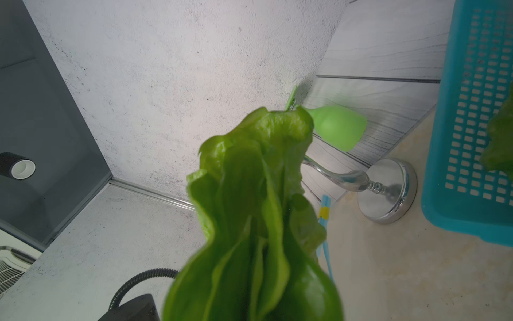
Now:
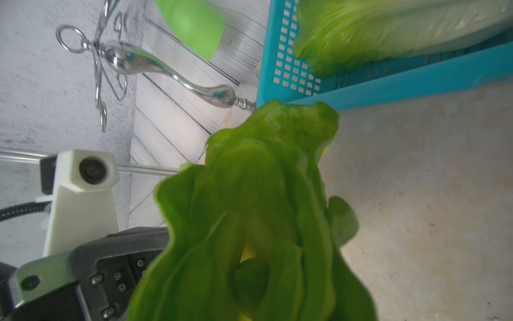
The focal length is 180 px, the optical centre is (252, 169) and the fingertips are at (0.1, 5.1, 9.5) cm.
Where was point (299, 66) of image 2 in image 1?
[482, 171]
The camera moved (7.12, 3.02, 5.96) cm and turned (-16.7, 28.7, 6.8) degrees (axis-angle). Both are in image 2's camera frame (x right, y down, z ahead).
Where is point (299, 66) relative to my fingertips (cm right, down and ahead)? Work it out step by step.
In image 1: (482, 171)
Lens distortion: small, but non-square pixels can throw off triangulation
Depth by eye ≈ 24.5 cm
Right of the camera ≈ 6.3 cm
Down from the camera ≈ -13.1 cm
From the fingertips = (right, down, depth) − fingertips = (6.3, -13.1, 24.5) − (0.1, 5.1, 9.5) = (6.2, -18.2, 15.0) cm
Between the fingers? no
